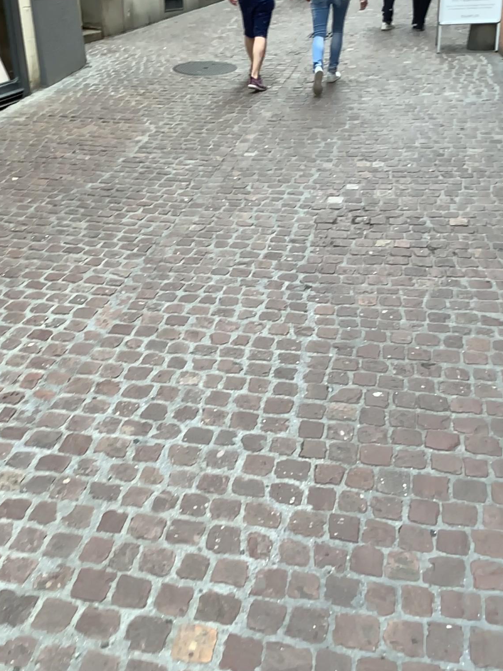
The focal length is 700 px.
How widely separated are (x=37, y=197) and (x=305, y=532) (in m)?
3.21

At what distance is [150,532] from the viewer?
2019mm

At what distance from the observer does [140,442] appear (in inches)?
93.2

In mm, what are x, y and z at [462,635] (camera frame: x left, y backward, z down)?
(-500, -1712, 711)

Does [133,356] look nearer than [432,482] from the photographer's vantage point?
No

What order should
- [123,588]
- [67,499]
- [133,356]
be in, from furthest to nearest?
[133,356] > [67,499] > [123,588]

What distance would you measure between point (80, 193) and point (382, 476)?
3.04 metres

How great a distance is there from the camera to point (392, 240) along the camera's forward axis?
371 cm

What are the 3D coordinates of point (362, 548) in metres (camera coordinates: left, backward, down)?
(-0.30, -1.96, 0.58)

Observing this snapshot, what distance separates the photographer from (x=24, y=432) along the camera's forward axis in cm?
243

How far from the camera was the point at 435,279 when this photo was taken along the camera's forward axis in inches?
131

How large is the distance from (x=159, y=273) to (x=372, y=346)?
1185 mm

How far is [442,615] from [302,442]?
74cm

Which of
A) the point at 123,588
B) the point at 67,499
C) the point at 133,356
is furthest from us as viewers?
the point at 133,356

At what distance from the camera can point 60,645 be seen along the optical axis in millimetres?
1712

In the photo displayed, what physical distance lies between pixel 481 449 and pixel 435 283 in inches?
46.3

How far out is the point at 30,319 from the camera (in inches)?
122

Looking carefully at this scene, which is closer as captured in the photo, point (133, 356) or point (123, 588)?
point (123, 588)

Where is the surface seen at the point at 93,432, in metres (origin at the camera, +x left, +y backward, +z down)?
(0.54, -2.42, 0.33)

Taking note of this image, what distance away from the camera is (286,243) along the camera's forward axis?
12.3 ft

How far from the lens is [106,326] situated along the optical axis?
3.04 meters

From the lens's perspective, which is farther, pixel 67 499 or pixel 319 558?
pixel 67 499

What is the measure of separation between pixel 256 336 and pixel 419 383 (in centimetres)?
69
